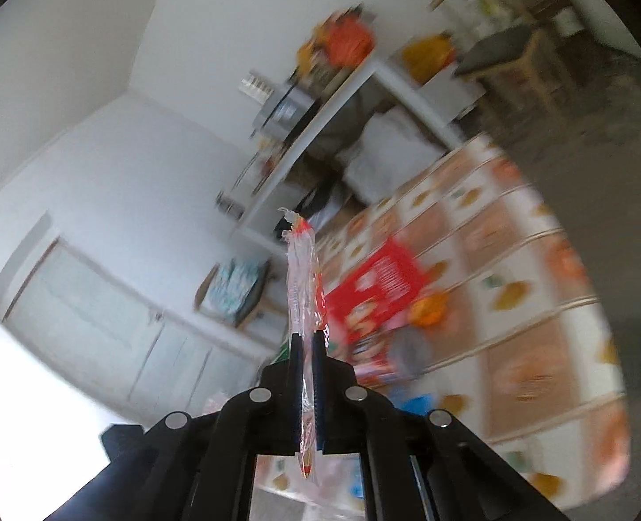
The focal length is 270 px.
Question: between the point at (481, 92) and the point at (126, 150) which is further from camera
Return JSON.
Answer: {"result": "point at (126, 150)"}

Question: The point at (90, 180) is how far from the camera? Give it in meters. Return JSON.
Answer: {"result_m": 1.62}

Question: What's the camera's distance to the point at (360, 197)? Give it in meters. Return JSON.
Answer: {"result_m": 1.50}

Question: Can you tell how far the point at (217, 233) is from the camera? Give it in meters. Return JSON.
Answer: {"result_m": 2.08}

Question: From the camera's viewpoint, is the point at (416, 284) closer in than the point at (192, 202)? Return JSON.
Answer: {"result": true}

